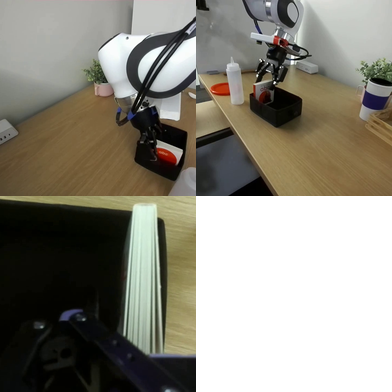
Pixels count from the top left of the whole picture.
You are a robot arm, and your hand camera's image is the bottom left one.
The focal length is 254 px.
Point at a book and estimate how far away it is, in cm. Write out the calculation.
Location: (143, 281)
Opposite edges: (126, 279), (160, 278)
Span in the image = √((160 − 126)² + (279 − 278)²) = 34 px
Actual span ≈ 1.9 cm
Distance from the camera = focal length × actual span ÷ span in the image = 254 × 1.9 ÷ 34 = 14.2 cm
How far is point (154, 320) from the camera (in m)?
0.139
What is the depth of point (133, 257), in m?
0.145
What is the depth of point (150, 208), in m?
0.148
